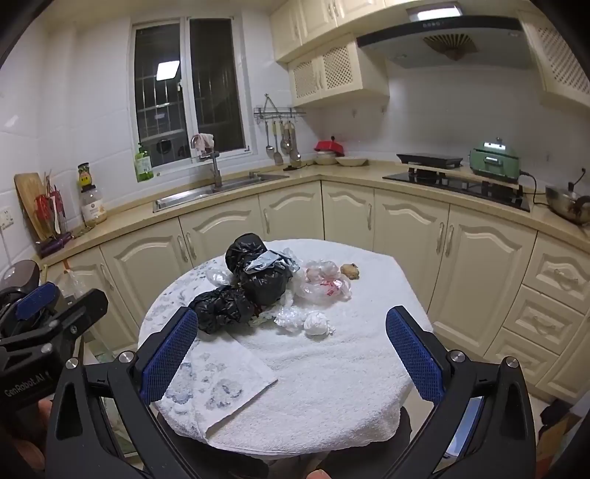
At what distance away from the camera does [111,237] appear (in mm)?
783

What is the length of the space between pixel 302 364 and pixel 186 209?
34.79 inches

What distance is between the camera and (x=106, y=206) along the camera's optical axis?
1118 mm

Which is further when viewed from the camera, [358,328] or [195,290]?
[195,290]

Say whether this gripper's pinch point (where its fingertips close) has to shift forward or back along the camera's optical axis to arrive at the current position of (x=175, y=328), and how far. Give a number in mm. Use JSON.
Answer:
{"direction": "back", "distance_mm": 42}

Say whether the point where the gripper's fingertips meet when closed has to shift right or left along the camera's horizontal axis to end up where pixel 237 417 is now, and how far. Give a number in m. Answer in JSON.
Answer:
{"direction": "left", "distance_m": 0.065}

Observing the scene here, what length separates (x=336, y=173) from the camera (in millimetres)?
1248

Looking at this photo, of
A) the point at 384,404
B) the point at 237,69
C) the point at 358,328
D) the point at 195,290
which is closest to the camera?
the point at 384,404

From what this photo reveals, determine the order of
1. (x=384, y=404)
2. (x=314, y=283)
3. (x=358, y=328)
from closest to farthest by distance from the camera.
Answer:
(x=384, y=404) → (x=358, y=328) → (x=314, y=283)

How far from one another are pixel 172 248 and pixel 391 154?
147.8cm

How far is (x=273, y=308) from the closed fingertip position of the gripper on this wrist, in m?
0.238

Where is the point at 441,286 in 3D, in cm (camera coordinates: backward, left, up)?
(-83.9, -67.3, -19.7)

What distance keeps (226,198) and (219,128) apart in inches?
31.25

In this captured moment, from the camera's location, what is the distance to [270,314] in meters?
0.348

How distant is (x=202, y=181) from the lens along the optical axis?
1435 millimetres

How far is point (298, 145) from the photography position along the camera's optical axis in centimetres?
175.1

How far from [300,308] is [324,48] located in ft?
5.315

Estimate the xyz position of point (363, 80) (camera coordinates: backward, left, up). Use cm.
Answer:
(-104.4, -43.5, 95.3)

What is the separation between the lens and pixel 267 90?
4.843ft

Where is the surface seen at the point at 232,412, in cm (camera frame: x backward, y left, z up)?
(-21.4, 7.1, -20.9)

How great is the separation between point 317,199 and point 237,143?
78.3 cm

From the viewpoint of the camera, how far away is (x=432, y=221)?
0.798m

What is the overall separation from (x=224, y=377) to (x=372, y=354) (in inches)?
8.24

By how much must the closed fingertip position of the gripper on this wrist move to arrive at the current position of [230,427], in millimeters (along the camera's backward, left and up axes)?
(-66, 72, -185)

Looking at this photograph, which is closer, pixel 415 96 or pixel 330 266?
pixel 330 266

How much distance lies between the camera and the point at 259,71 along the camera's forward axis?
1387 mm
